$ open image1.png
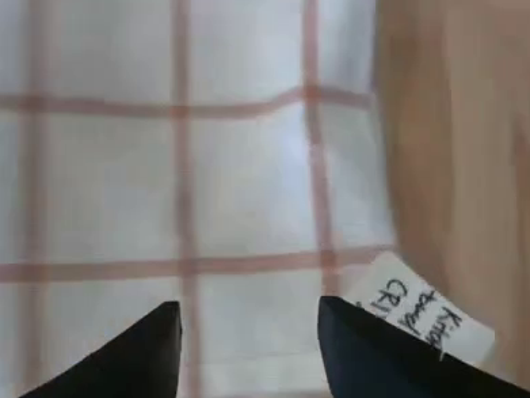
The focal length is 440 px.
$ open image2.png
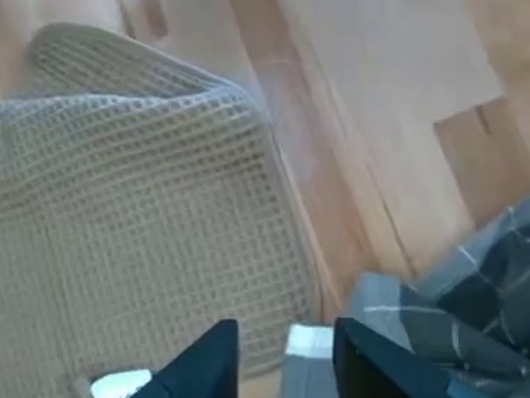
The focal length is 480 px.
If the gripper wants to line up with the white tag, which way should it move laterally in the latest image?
left

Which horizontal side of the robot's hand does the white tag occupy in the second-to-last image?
right

